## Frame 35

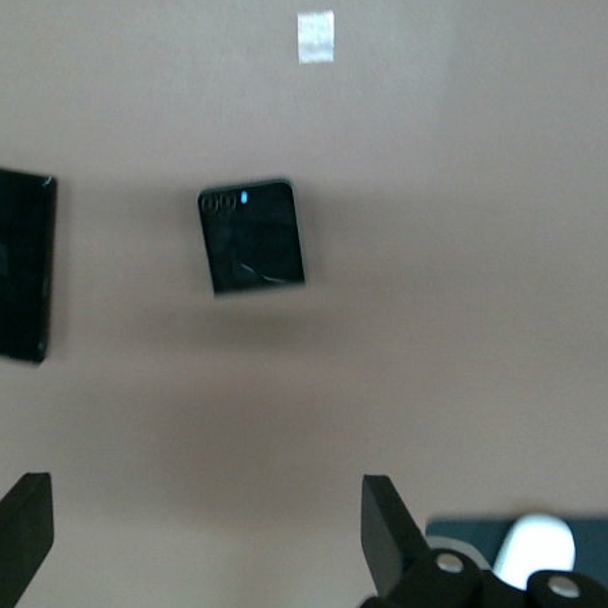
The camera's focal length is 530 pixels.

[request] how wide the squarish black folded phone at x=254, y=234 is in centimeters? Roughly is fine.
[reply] 7
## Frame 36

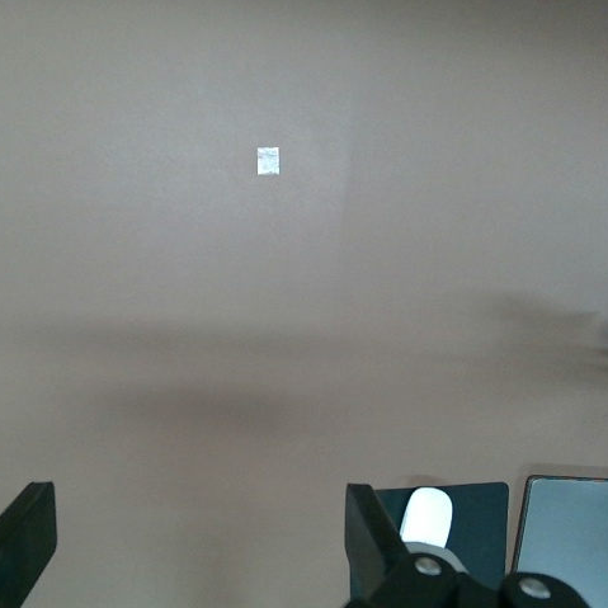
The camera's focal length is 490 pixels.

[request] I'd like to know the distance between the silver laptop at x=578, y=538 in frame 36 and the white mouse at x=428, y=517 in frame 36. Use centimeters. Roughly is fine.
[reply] 20
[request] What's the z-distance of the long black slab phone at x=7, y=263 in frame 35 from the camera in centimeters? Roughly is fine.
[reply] 41
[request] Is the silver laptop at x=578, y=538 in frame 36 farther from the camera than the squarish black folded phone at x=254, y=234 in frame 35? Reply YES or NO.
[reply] YES
